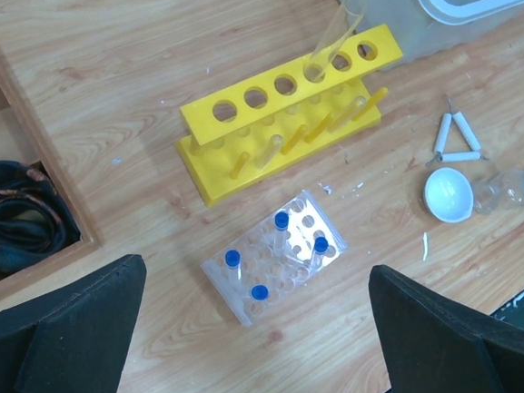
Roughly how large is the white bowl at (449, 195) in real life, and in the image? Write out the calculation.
Real size: about 6.5 cm
Edges: (449, 168), (449, 222)
Size in pixels = 222 - 168 = 54 px
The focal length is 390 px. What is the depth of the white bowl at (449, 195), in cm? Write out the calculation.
Depth = focal length * real size / size in pixels = 390 * 6.5 / 54 = 46.9 cm
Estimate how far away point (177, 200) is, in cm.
41.3
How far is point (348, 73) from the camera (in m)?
0.374
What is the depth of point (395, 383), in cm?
12.0
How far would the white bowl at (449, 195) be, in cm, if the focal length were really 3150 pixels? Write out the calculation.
Depth = focal length * real size / size in pixels = 3150 * 6.5 / 54 = 379.2 cm
